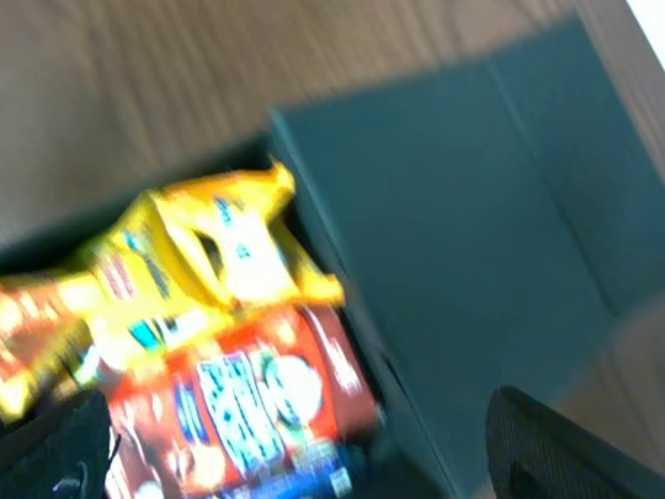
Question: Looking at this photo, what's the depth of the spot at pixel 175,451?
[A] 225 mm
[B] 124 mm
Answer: [A] 225 mm

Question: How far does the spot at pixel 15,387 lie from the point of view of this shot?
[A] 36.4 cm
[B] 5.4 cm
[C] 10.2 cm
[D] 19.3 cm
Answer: [D] 19.3 cm

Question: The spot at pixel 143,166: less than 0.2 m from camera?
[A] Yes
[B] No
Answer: [B] No

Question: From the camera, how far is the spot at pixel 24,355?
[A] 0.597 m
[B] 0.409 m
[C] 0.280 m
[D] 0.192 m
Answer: [D] 0.192 m

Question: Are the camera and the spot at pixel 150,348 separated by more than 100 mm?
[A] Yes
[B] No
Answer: [A] Yes

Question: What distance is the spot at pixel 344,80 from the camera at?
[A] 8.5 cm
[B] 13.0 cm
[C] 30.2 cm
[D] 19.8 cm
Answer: [C] 30.2 cm

